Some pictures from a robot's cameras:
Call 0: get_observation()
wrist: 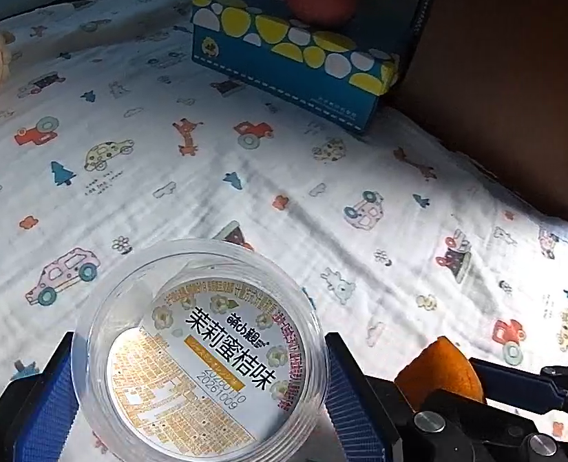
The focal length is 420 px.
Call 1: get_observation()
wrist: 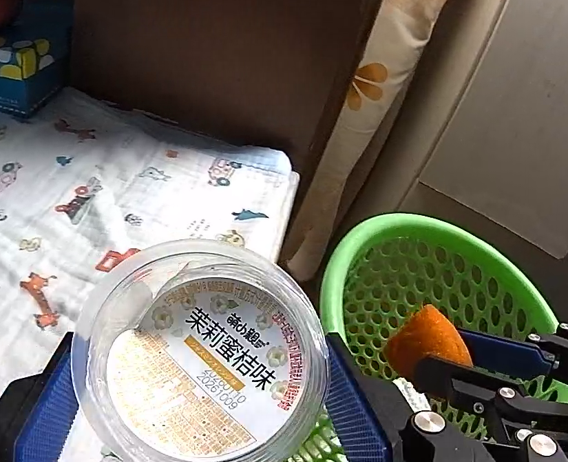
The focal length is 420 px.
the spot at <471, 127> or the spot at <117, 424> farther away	the spot at <471, 127>
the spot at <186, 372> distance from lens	4 in
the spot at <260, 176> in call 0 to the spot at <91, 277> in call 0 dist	6 in
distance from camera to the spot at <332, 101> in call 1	17 in
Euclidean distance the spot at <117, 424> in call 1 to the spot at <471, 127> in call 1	26 in
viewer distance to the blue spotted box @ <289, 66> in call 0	16 in
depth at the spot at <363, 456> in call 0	3 in
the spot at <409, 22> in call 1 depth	24 in
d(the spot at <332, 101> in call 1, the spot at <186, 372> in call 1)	14 in
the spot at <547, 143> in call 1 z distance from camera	23 in
